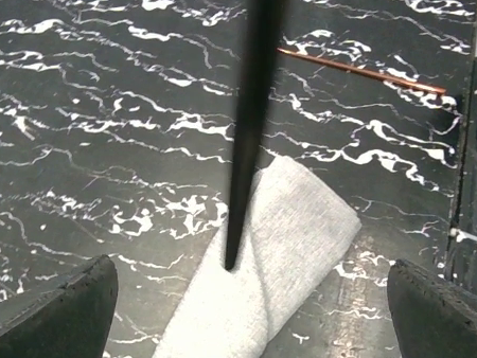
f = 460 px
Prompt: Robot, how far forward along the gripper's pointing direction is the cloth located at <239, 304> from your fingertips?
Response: about 119 mm

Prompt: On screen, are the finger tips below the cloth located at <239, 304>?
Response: no

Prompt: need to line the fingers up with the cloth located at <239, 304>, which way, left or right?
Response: left

